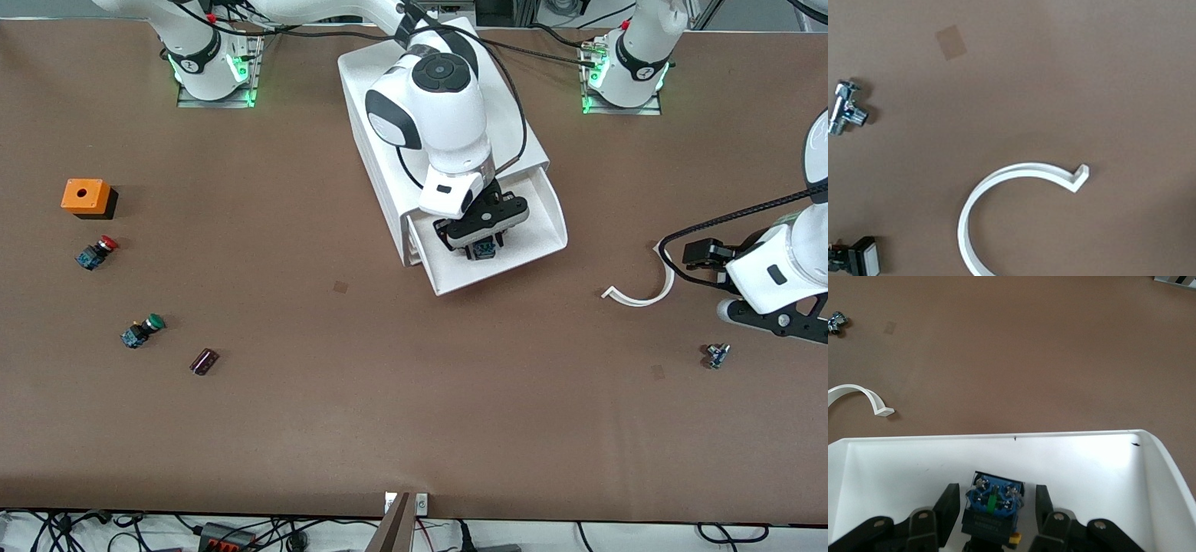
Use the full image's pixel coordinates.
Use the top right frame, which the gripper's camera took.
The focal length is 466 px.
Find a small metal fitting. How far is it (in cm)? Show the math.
Position in the image: (845, 106)
Edges: (833, 106), (867, 114)
Apparent span = √((867 - 833)² + (114 - 106)²) = 35 px
Real span ≈ 3.5 cm
Depth = focal length · real span / apparent span = 466 · 3.5 / 35 = 46.6 cm
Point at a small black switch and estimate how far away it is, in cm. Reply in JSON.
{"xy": [857, 261], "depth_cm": 51.4}
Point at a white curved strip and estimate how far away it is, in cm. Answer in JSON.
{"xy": [965, 225], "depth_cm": 52.0}
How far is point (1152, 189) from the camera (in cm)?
51.2
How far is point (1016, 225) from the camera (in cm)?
53.0
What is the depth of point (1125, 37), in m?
0.461
